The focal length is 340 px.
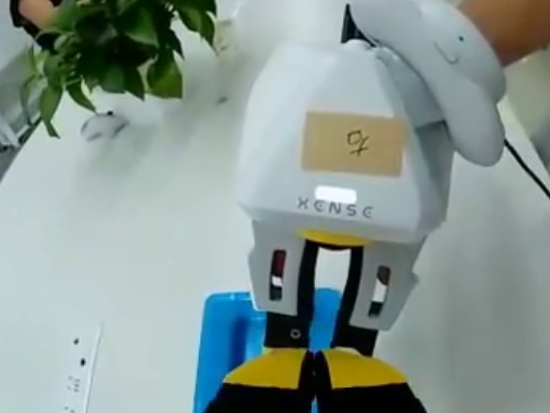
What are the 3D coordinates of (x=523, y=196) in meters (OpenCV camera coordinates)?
(0.293, -0.011, 0.319)

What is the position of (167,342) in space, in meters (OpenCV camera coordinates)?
(-0.119, 0.146, 0.331)

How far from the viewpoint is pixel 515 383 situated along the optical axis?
210mm

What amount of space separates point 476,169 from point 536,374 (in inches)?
10.10

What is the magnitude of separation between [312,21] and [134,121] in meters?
0.485

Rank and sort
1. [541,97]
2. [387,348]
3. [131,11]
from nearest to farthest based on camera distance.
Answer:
[387,348]
[131,11]
[541,97]

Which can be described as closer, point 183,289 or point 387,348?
point 387,348

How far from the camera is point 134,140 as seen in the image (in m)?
0.591

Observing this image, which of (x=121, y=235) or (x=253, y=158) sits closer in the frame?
(x=253, y=158)

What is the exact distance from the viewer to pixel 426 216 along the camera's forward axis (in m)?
0.084

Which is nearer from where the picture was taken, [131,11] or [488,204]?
[488,204]

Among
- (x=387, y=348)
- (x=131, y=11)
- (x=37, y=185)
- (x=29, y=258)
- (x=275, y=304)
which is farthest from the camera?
(x=37, y=185)

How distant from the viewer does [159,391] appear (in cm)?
29.7

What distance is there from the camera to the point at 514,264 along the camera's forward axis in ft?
0.909

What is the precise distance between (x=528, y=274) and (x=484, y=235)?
0.218 feet

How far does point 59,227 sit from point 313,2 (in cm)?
85.9

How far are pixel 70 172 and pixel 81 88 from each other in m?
0.191

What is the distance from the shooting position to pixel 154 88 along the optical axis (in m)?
0.483

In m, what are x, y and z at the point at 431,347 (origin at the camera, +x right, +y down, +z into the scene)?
(0.138, 0.129, 0.260)

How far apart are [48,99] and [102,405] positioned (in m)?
0.430

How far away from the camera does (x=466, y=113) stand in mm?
74

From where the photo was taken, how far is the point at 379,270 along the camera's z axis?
150 mm

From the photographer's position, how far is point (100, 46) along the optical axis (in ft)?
1.352
